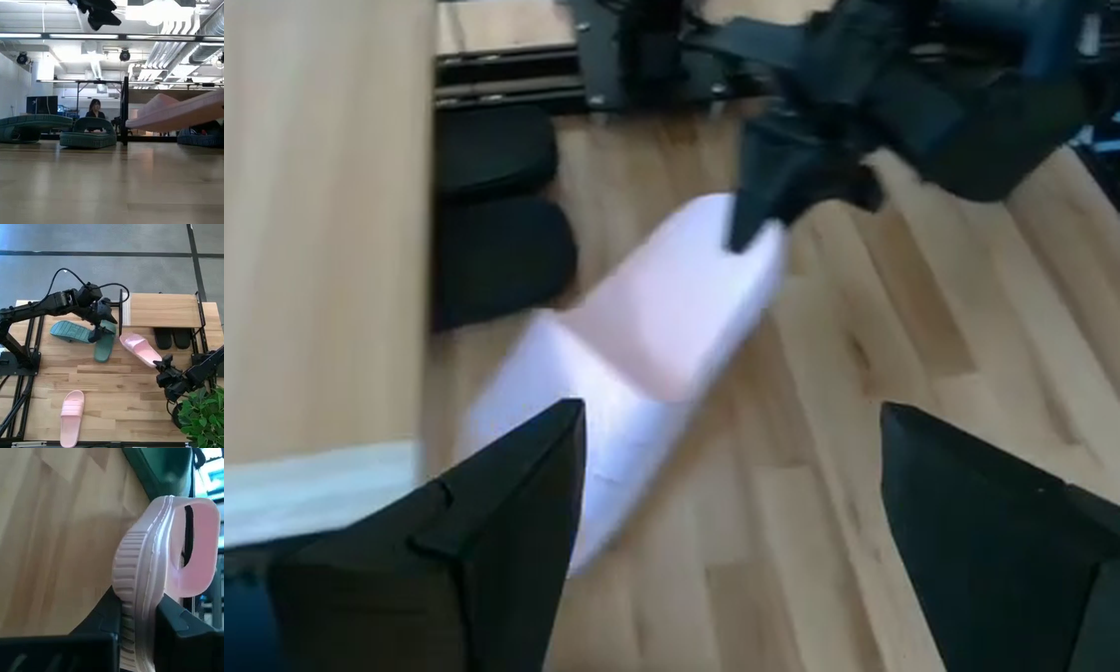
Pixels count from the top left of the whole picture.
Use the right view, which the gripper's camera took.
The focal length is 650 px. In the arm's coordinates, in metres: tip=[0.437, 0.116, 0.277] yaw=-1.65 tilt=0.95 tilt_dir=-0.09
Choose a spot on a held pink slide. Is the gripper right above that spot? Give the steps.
Held pink slide: at (663, 336)
Going straight down, the gripper lands at: (711, 604)
Gap right in the image ≈ -0.020 m
Gap up in the image ≈ 0.151 m
Image right, in the arm's axes = (cos(yaw), sin(yaw)) = (cos(-1.65), sin(-1.65)) = (-0.079, -0.997)
Image up, in the arm's axes = (-sin(yaw), cos(yaw)) = (0.997, -0.079)
Move = gap right × image right + gap up × image up = -0.020 × (-0.079, -0.997) + 0.151 × (0.997, -0.079) = (0.152, 0.008) m
New position = tip + move = (0.437, 0.116) + (0.152, 0.008) = (0.589, 0.124) m
Length of the move = √(0.152² + 0.008²) = 0.152 m
Lined up (within 0.02 m)? 0.152 ≥ 0.02, so no
